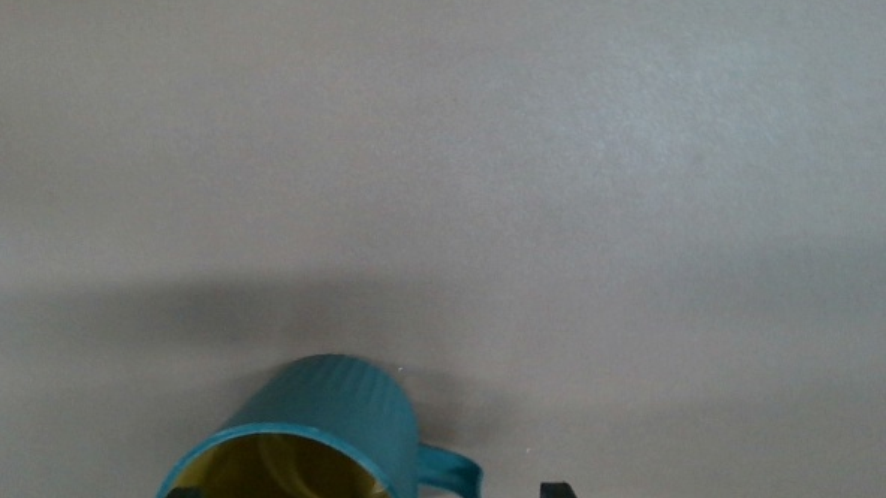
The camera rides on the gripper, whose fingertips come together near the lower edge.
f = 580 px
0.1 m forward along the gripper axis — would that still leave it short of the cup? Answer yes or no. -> No
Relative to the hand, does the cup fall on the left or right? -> Left
